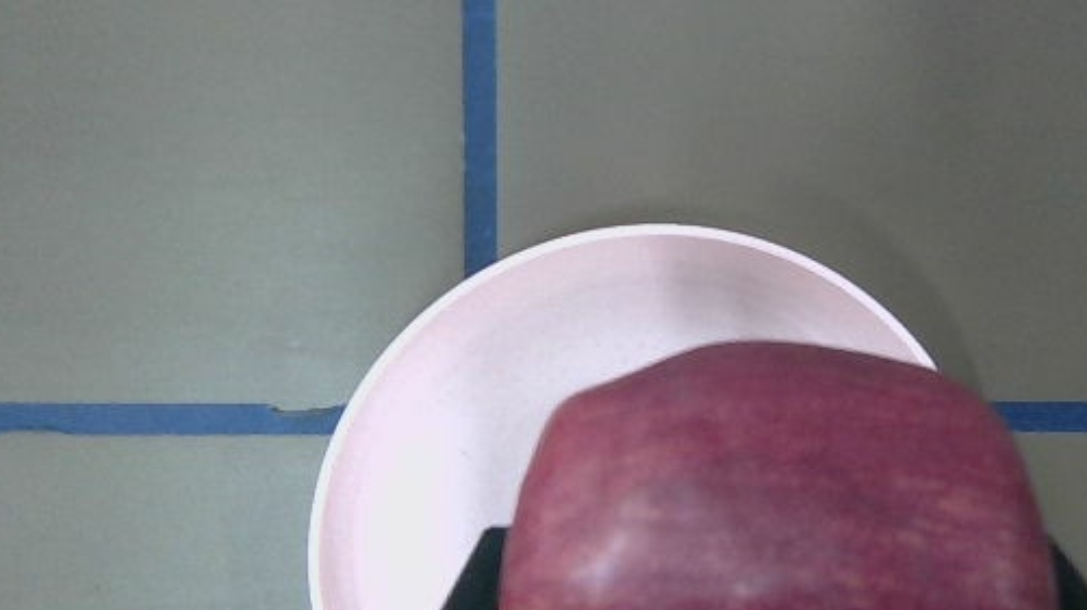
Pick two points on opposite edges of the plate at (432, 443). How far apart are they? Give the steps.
Real size ≈ 16.0 cm
Edge pixels: (310, 525), (814, 262)
Size in the image = √((814 - 310)² + (525 - 262)²) = 568 px
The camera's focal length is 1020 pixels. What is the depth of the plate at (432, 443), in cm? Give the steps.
Depth = focal length · real size / size in the image = 1020 · 16.0 / 568 = 28.7 cm
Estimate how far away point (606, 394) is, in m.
0.141
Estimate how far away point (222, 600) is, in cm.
31.8
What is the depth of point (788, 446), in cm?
12.3
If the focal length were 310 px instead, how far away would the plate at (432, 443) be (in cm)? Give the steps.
Depth = focal length · real size / size in the image = 310 · 16.0 / 568 = 8.7 cm
